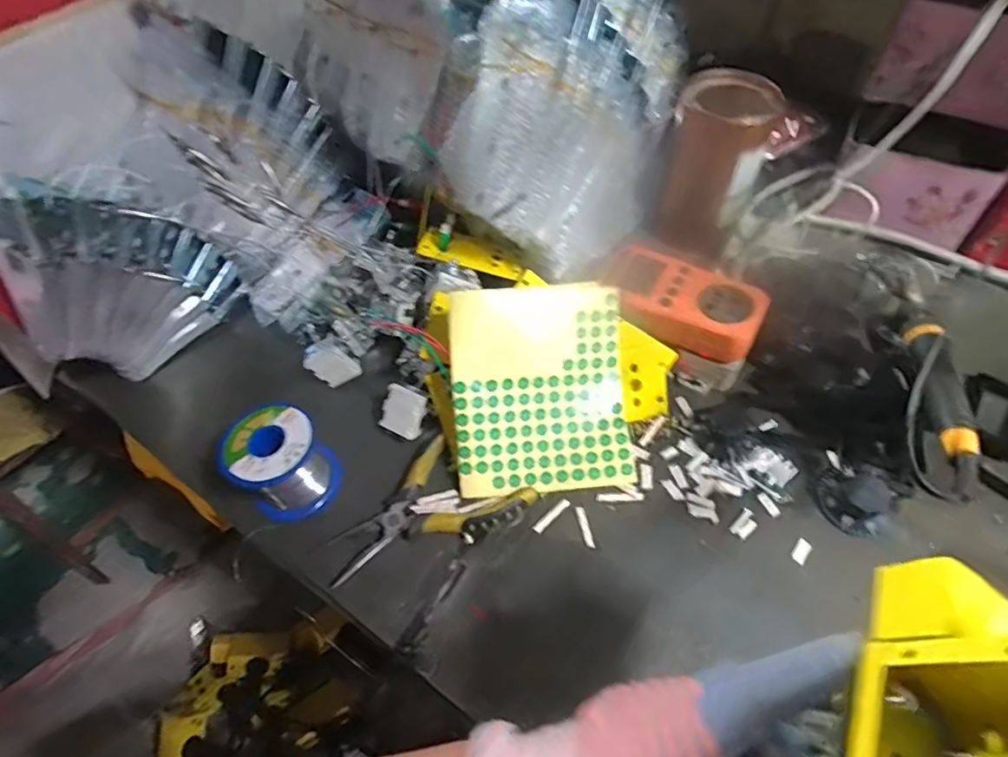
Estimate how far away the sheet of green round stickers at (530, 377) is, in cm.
40.4
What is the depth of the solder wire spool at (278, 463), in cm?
40.2
